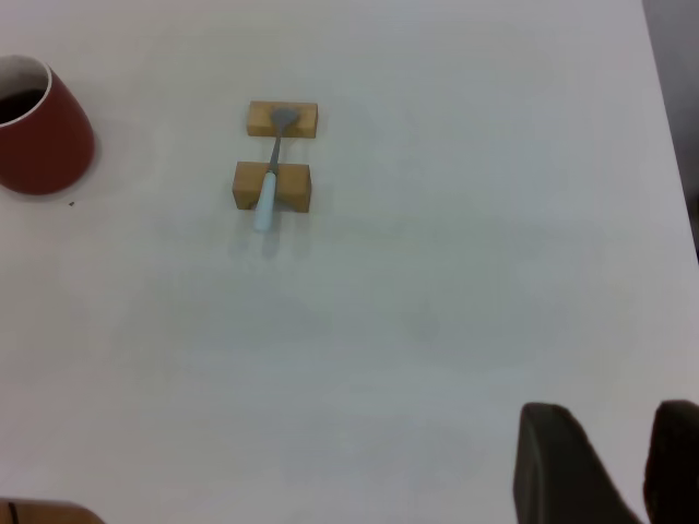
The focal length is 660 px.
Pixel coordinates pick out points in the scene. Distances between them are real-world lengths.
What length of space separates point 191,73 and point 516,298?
371mm

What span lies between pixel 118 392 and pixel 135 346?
36 millimetres

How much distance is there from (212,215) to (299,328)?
12.9 centimetres

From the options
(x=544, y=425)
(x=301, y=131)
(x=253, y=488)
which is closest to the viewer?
(x=544, y=425)

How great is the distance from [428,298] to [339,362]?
0.287 ft

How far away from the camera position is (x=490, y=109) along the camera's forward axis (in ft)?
2.01

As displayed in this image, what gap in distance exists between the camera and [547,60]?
642 millimetres

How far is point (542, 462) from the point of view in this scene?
9.9 centimetres

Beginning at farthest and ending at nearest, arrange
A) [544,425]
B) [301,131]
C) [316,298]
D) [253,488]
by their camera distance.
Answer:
[301,131] > [316,298] > [253,488] > [544,425]

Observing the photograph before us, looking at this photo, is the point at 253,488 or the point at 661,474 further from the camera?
the point at 253,488

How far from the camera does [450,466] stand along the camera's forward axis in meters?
0.45

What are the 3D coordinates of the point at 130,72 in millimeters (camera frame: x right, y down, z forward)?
(-204, -187, 641)

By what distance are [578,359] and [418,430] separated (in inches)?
5.14

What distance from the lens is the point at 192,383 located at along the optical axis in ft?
1.59

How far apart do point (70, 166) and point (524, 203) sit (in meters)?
0.38

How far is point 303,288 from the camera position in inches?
20.57

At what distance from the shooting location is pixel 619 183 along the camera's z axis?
1.865 feet

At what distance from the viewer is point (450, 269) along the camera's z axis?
20.85 inches

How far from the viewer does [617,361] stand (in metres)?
0.49

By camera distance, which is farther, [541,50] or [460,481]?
[541,50]

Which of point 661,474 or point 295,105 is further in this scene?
point 295,105

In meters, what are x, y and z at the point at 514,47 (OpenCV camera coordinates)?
(0.166, -0.215, 0.651)

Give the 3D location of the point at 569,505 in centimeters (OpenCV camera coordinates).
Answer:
(2.9, 3.1, 8.6)
